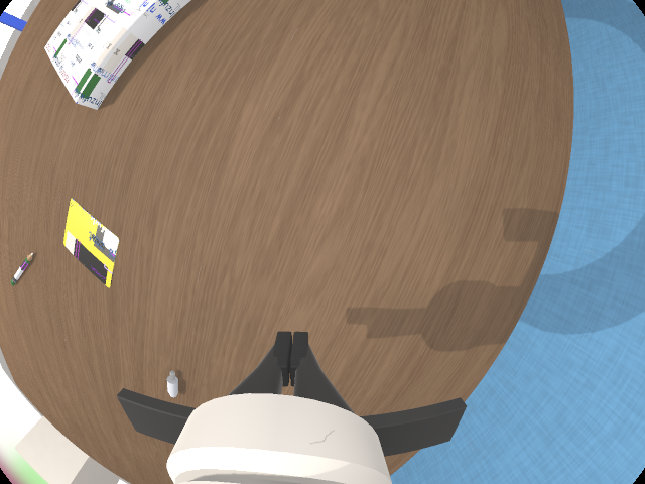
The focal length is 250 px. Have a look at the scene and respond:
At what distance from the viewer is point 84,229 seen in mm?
152

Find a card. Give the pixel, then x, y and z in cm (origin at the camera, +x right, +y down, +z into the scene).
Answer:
(91, 242), at (-21.4, 0.0, 15.5)

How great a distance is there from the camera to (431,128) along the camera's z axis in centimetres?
15.2

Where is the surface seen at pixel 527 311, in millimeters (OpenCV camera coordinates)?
(281, 95, 244)

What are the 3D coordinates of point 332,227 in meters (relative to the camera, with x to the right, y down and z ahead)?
(0.006, -0.010, 0.163)

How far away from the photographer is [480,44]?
0.448 feet

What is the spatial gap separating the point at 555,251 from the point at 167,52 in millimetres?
482

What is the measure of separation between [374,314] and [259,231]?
0.103 meters

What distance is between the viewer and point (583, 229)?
0.602ft

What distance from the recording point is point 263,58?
138mm

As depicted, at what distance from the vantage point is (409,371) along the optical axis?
0.621 feet

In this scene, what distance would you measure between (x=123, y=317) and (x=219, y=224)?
0.471 feet

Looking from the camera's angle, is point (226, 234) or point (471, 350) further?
point (471, 350)

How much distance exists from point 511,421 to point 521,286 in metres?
0.189

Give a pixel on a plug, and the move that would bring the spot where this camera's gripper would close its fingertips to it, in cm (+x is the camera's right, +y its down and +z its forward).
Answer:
(172, 384), offset (-12.4, 7.8, 4.3)

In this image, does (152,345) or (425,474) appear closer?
(152,345)

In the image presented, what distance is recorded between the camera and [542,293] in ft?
0.747

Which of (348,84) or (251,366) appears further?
(251,366)

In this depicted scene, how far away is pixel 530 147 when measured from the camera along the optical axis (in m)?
0.156
